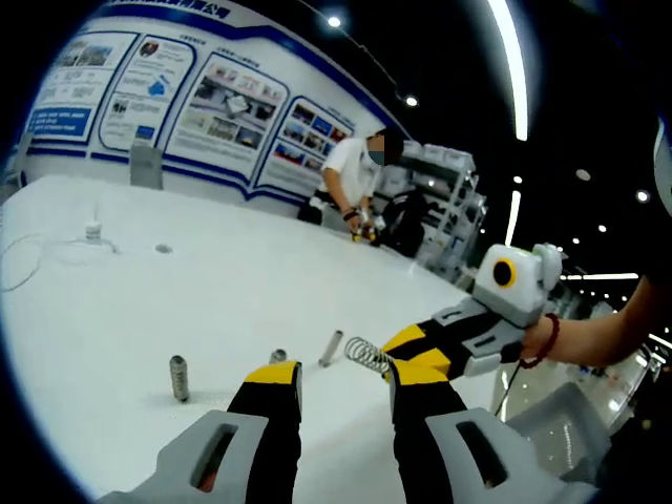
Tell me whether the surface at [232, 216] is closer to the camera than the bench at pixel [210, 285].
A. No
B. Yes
A.
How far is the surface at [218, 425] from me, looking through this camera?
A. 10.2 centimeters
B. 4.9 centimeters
B.
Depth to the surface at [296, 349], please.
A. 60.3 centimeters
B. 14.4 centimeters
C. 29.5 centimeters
C.
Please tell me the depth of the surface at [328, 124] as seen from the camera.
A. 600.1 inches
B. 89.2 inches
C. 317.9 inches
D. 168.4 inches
B.
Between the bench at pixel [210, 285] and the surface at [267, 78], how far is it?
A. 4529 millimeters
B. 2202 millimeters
B.
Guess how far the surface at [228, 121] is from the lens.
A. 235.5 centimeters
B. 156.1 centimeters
B.
